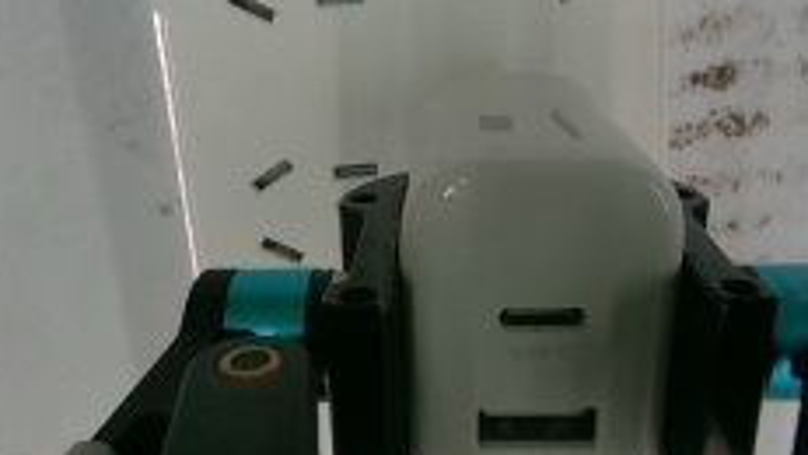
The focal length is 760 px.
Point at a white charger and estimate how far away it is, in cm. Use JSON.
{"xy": [543, 222], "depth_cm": 8.1}
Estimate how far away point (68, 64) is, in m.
0.15
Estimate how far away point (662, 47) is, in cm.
13.0
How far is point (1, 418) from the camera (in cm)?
16.8
